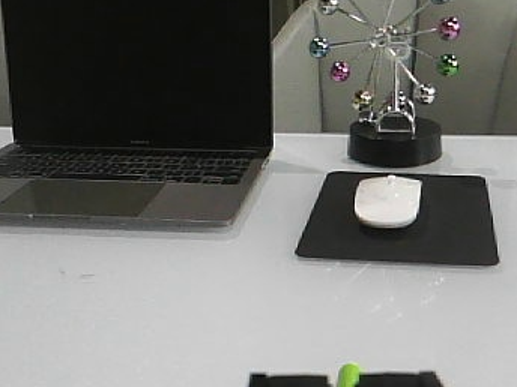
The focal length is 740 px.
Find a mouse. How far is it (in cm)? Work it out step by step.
Position in the image: (386, 201)
Endpoints: (355, 201), (420, 201)
Span in pixels = 420 − 355 = 65 px
True span ≈ 5.7 cm
Distance from the camera = focal length × true span / span in pixels = 740 × 5.7 / 65 = 64.9 cm
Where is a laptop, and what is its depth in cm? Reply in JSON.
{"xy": [140, 53], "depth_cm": 81.3}
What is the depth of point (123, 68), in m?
0.82
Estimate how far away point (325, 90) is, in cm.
105.0
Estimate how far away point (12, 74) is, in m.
0.83
